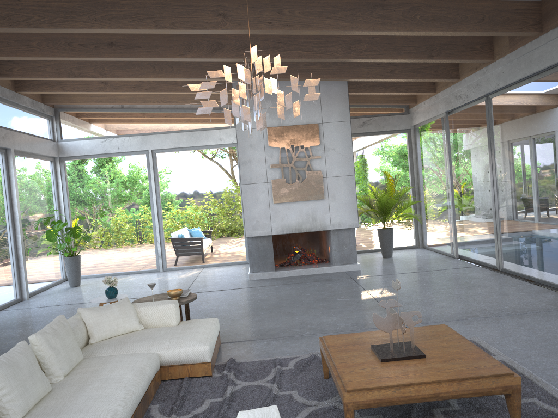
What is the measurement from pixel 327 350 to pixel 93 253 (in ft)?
27.4

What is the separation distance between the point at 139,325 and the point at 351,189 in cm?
502

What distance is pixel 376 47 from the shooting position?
6.80 m

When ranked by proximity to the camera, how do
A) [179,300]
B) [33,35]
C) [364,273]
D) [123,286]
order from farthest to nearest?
[123,286] → [364,273] → [33,35] → [179,300]

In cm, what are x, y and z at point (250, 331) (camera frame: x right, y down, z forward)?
(-32, 137, 541)

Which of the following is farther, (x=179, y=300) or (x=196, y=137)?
(x=196, y=137)

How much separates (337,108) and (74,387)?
6571 mm

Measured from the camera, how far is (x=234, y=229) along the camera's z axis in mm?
10725

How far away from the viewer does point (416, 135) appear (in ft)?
35.1

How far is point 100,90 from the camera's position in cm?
886

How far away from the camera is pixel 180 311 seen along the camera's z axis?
5.15 m

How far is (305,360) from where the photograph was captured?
14.0 ft

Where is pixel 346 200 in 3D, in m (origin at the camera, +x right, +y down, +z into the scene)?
(1.21, -0.15, 8.65)

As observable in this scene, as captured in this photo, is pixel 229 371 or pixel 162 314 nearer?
pixel 229 371

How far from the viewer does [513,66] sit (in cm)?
644

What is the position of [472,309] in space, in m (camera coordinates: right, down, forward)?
(2.20, 1.15, 5.50)

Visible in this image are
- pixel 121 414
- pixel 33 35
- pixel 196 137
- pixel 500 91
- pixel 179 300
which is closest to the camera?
pixel 121 414

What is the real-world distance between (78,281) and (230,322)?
196 inches

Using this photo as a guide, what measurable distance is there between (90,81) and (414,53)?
18.8 ft

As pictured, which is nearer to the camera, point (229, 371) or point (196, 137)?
point (229, 371)

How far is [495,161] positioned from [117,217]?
300 inches

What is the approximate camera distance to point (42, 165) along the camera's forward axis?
32.5 feet

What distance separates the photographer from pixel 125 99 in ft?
32.7
